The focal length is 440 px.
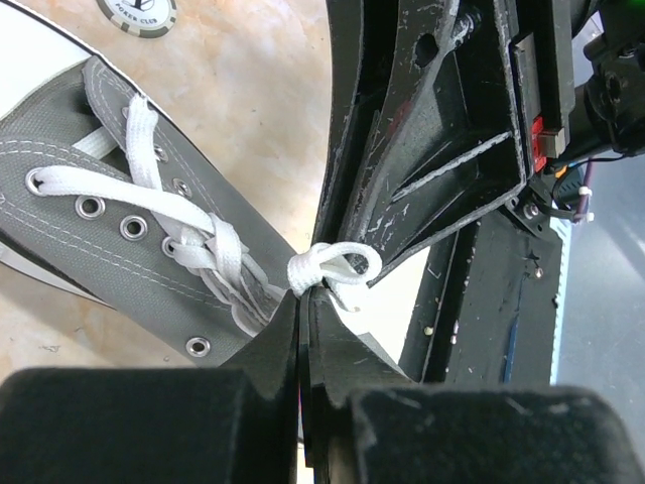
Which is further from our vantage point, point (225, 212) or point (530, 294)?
point (530, 294)

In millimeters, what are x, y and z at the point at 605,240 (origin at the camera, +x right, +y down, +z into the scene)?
(310, -2, 485)

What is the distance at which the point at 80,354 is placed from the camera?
0.570ft

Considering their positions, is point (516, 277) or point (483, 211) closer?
point (483, 211)

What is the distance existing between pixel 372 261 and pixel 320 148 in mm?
152

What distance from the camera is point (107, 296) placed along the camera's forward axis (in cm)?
15.1

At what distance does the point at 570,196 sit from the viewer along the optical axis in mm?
455

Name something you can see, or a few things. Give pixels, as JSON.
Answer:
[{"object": "laces", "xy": [332, 268]}]

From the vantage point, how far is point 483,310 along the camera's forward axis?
33.4 centimetres

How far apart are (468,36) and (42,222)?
5.84 inches

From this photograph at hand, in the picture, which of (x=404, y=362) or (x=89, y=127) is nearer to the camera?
(x=89, y=127)

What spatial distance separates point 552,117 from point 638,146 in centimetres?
24.6

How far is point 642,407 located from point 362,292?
1.548 ft

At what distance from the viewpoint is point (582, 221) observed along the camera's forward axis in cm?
46.1

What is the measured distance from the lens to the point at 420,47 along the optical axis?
128 mm

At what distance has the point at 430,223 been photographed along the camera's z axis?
159mm

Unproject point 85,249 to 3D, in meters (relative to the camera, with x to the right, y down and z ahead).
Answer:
(-0.081, 0.003, 0.145)

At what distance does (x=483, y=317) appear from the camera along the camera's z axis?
1.092 feet
